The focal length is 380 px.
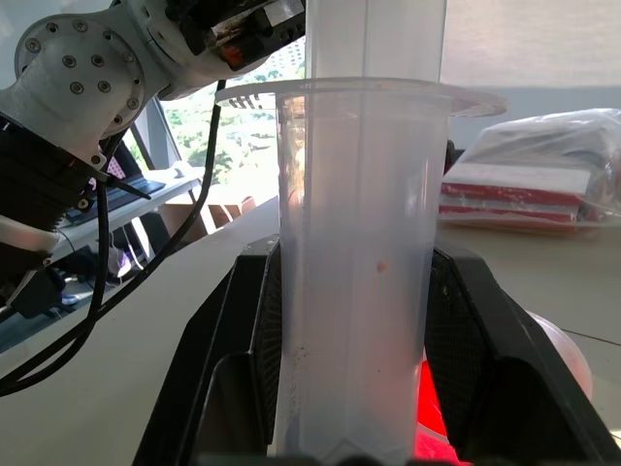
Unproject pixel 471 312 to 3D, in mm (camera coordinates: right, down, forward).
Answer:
(28, 13, 64)

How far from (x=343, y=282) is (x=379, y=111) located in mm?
34

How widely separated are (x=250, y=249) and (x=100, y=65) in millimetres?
164

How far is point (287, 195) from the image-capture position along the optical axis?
0.082 m

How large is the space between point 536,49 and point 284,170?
0.845 meters

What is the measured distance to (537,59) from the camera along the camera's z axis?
0.725 meters

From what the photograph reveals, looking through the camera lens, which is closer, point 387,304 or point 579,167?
point 387,304

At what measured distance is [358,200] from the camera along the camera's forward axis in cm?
7.5

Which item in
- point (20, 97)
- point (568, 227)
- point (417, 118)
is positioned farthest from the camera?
point (568, 227)

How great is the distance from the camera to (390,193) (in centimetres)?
7.4

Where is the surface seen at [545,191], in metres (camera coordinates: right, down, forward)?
(0.270, -0.046, 0.428)

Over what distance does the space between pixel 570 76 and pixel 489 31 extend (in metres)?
0.173

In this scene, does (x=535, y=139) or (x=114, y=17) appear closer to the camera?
(x=114, y=17)

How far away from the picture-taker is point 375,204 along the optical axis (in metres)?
0.075

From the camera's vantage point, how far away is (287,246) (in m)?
0.084

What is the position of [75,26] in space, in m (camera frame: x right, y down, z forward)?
(-0.113, -0.101, 0.186)

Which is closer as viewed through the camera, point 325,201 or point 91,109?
point 325,201

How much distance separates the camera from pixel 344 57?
0.075 metres

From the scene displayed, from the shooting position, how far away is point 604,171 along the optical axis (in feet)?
1.413

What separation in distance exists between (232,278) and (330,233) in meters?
0.021

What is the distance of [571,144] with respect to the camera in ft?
1.637

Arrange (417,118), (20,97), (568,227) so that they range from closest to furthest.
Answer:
(417,118), (20,97), (568,227)

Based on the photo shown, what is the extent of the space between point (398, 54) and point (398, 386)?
70mm
